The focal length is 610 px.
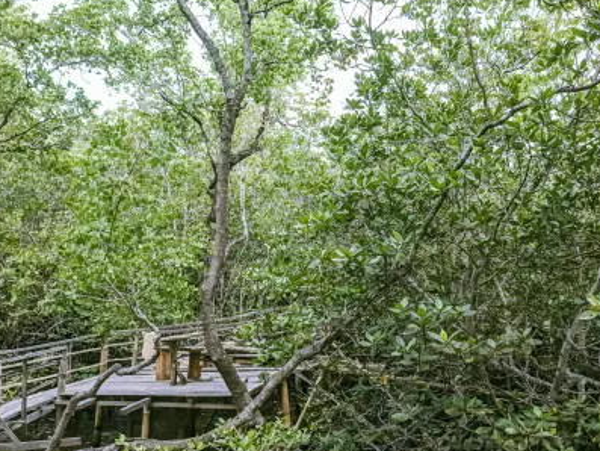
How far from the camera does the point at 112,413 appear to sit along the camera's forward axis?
45.2 ft

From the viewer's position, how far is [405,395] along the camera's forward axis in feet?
16.8

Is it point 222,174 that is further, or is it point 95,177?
point 95,177

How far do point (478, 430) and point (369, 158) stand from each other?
216 centimetres

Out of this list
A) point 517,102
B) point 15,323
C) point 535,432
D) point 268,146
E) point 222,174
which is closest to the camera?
point 535,432

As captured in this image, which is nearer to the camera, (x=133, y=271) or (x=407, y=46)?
(x=407, y=46)

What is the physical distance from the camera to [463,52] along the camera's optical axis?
213 inches

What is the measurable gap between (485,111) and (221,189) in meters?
3.45

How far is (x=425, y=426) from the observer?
4.94m

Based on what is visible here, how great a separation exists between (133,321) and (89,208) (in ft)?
19.8

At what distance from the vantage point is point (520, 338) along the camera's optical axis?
11.5 ft

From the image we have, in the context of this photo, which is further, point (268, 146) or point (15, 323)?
point (15, 323)

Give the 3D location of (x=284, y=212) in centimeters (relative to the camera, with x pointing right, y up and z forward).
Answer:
(-36, 32, 1461)

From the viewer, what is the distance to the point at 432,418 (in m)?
4.99

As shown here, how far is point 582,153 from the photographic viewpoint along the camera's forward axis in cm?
409

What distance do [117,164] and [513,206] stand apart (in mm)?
6999

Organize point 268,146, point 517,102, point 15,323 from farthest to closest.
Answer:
point 15,323 > point 268,146 > point 517,102

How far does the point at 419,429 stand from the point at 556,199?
2197mm

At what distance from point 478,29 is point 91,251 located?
6.30 metres

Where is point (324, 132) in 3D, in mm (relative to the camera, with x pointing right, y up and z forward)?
(198, 758, 4900)

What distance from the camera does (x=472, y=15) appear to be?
5182 mm

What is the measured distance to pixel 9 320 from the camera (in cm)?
1641

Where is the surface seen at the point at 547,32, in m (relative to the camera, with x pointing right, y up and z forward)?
(2.69, 2.09, 6.44)
